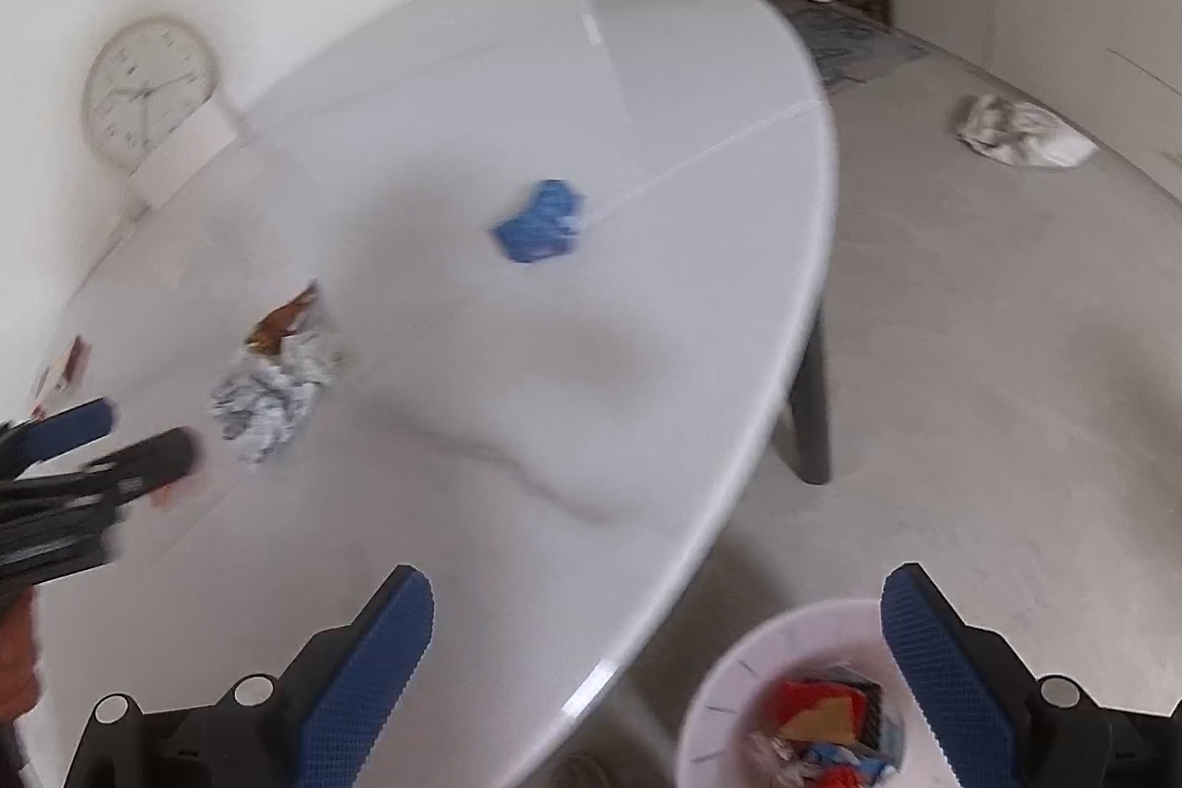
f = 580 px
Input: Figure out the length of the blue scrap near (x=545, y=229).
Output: 5.1 cm.
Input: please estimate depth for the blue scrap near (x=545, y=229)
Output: 29.2 cm.
